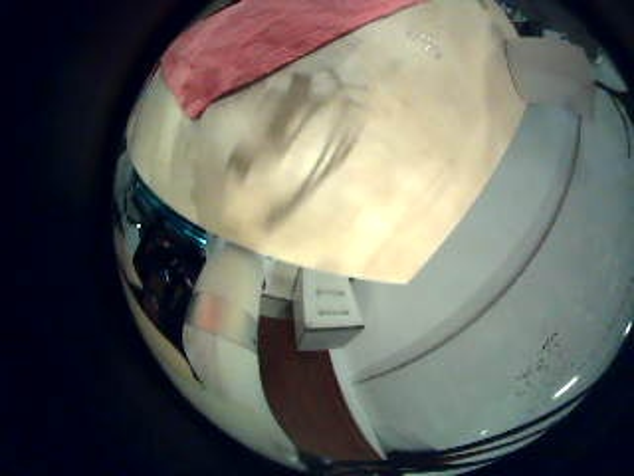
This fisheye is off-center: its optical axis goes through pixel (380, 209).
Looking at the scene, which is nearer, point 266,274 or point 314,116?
point 314,116

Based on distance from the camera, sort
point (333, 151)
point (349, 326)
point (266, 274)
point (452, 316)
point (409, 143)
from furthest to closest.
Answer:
1. point (349, 326)
2. point (452, 316)
3. point (266, 274)
4. point (409, 143)
5. point (333, 151)

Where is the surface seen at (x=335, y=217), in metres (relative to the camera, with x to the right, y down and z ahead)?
(-0.057, 0.010, 0.186)

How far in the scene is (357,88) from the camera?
125mm

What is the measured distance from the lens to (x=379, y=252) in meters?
0.250

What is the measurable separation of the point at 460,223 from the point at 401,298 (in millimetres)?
562

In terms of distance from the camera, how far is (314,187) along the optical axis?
158 mm

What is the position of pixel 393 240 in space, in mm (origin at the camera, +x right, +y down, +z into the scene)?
(22, 53, 248)

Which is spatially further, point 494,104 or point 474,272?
point 474,272

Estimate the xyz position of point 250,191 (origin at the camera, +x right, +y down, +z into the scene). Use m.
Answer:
(-0.143, -0.020, 0.129)

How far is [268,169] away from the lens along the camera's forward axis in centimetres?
12.9

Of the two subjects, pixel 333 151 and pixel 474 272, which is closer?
pixel 333 151

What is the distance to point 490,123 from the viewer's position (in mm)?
212

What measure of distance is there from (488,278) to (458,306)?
192 mm

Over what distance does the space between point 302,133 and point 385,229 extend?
0.169m

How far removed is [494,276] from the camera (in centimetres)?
51.7

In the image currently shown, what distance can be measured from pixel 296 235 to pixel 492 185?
858 mm

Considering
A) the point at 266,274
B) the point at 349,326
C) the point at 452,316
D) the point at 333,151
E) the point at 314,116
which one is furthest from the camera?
the point at 349,326

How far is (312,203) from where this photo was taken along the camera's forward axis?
0.544 ft

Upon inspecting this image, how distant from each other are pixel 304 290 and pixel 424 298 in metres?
0.769

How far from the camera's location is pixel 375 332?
2.736ft

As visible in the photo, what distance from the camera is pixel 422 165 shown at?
0.658 feet

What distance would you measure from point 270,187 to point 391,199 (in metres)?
0.152
